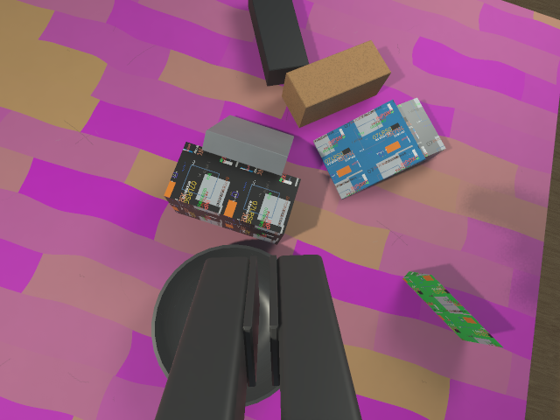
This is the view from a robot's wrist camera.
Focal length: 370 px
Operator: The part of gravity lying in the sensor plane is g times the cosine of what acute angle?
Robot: 75 deg
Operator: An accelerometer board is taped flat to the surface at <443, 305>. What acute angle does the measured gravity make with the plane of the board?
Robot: 0 deg
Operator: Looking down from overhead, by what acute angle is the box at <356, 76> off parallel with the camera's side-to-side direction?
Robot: 27 deg
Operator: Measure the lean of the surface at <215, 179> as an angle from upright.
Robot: 90 deg
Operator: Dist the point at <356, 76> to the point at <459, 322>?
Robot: 0.277 meters
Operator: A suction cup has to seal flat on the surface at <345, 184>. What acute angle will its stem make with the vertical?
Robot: 21 deg
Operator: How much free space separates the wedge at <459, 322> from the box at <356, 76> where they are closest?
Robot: 0.202 meters
